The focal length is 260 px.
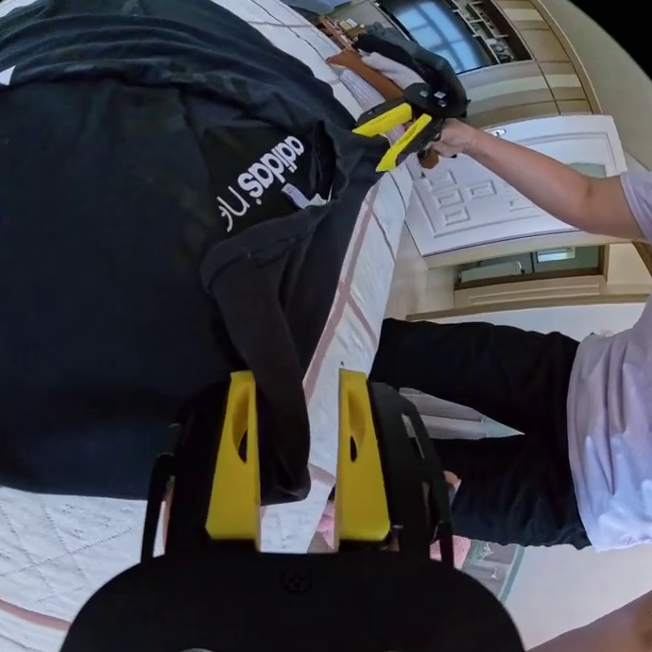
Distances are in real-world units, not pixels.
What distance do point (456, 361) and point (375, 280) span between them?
0.204 metres

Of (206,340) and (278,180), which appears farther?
(278,180)

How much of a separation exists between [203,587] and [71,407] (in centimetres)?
9.4

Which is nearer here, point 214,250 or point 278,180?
point 214,250

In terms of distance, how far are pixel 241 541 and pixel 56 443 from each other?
93 mm

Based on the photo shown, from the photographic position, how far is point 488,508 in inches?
9.78

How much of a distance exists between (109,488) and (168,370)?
0.065 metres

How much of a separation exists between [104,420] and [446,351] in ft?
1.483

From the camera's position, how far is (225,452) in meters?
0.072

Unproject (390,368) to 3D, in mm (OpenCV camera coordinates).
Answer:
(120, 74, 478)

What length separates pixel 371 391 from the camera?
106 mm

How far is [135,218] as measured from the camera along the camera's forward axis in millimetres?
107

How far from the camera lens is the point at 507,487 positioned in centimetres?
24.8

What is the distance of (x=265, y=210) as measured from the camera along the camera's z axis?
0.603 ft

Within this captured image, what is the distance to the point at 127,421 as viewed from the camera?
9.1 cm

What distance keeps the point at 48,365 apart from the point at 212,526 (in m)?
0.095

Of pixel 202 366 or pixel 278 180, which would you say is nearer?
pixel 202 366

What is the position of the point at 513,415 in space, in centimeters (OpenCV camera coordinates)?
(29.9, 12.2, 34.5)

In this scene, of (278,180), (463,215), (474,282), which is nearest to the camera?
(278,180)

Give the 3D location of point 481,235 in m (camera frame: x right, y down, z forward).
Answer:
(1.199, -0.729, 1.848)

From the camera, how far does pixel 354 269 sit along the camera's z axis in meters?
0.284

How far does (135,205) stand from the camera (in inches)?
4.23

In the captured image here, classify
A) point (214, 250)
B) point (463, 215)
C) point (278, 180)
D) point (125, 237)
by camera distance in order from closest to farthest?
1. point (125, 237)
2. point (214, 250)
3. point (278, 180)
4. point (463, 215)
